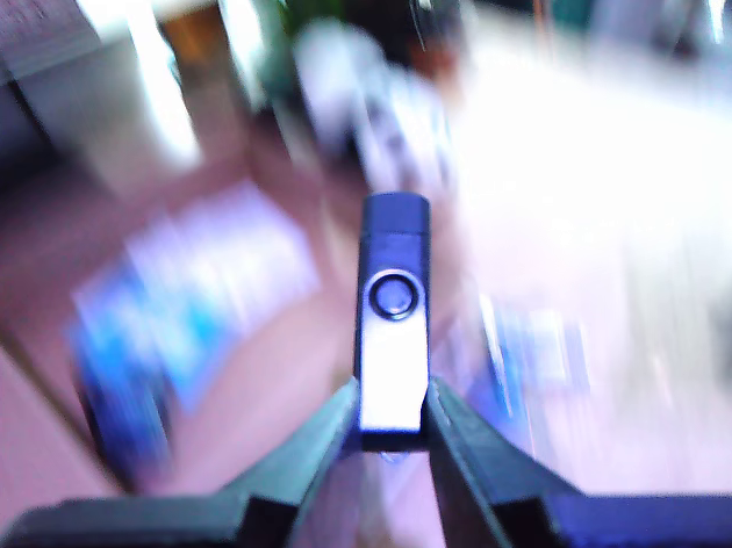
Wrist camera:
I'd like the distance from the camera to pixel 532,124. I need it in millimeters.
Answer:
483 mm
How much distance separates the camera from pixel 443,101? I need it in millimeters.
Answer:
510 mm
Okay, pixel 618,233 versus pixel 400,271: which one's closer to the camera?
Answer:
Pixel 400,271
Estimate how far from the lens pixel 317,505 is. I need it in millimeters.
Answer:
85 mm
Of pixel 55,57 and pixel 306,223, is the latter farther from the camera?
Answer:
Nope
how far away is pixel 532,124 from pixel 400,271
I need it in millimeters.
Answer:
400 mm
